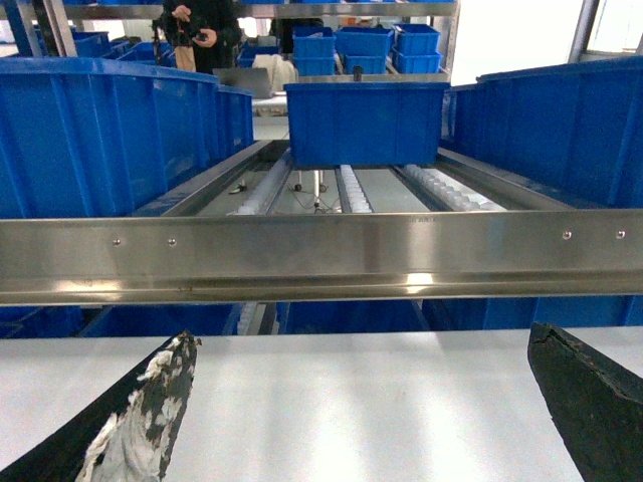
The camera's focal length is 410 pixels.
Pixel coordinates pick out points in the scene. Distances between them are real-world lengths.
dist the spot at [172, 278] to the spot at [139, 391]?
Around 38.6 centimetres.
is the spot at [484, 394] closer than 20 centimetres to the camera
No.
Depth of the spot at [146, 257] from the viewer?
Around 42.3 centimetres.
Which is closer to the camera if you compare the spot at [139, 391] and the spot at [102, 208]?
The spot at [139, 391].
